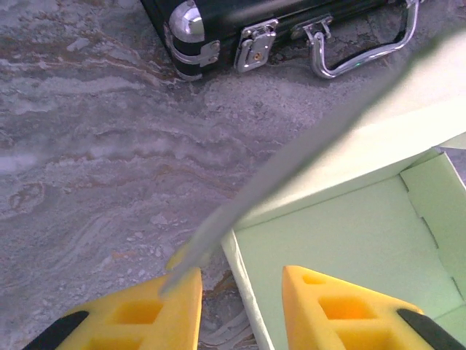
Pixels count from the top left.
Are my fingertips within 10 in of the metal handle?
Answer: yes
Are my fingertips within 10 in of the box near x=373, y=218?
Answer: yes
Are my fingertips within 2 in of the case latch near x=258, y=38?
Answer: no
Are my fingertips within 2.7 in of the black case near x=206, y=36?
Answer: no
